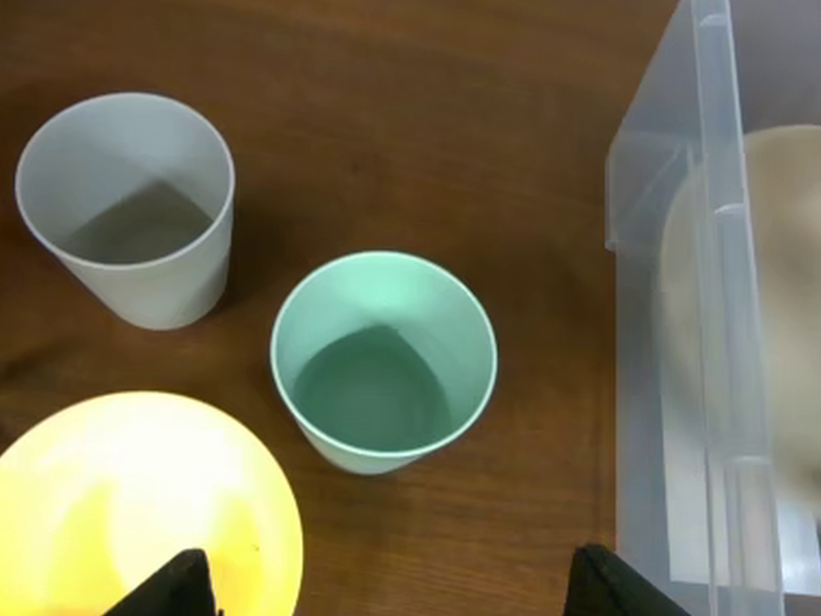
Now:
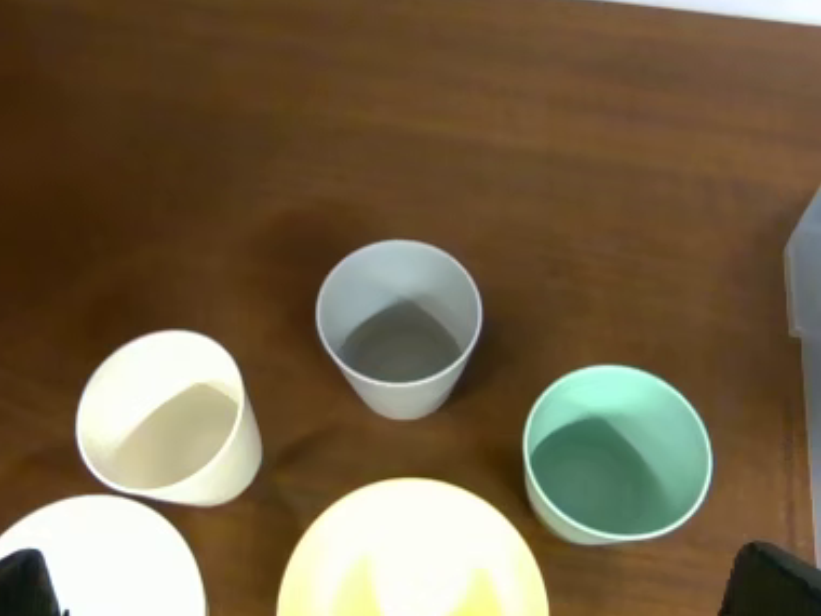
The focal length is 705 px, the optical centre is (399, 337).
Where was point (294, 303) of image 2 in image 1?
hidden
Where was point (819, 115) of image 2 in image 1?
[651, 22]
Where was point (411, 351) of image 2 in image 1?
[174, 248]
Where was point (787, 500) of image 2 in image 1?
[592, 423]
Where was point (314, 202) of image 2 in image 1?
[70, 70]
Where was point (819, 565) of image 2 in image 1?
[621, 492]
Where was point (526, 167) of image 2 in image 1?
[331, 50]
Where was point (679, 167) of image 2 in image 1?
[502, 63]
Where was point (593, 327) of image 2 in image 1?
[394, 230]
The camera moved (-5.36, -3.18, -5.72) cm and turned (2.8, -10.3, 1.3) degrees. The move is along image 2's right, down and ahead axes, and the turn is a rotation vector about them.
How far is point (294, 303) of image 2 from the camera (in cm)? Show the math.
Match in image 1: hidden, so can't triangulate
Depth by eye ≈ 43.4 cm
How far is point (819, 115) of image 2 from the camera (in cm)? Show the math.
Match in image 1: (651, 22)
Lens distortion: small
Without the rotation = (651, 22) rotated by (-2.8, 10.3, -1.3) degrees = (790, 31)
Parallax in y = 31 − 115 = -84 px
Pixels from centre = 31 − 337 = -306 px
Depth = (focal length × move down − pixels from centre × move ahead) ÷ parallax = (705 × (-3.18) − (-306) × (-5.72)) ÷ (-84) = (-2241.9 − 1750.32) ÷ (-84) = -3992.22 ÷ (-84) = 47.5 cm
